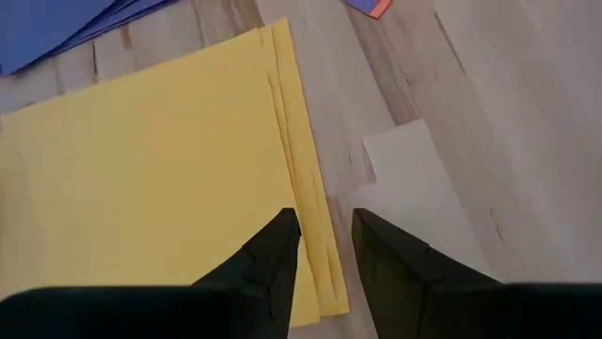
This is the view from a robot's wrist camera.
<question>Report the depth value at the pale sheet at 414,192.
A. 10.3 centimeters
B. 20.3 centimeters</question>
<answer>B.</answer>
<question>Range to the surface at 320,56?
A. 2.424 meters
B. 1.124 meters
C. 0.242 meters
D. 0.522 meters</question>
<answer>C.</answer>
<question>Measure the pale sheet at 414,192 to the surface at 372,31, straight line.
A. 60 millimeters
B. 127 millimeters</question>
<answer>B.</answer>
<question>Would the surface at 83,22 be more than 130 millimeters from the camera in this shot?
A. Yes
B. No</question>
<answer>A.</answer>
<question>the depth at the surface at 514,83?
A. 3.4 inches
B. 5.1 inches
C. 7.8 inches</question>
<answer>C.</answer>
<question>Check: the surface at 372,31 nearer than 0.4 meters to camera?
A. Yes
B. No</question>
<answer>A.</answer>
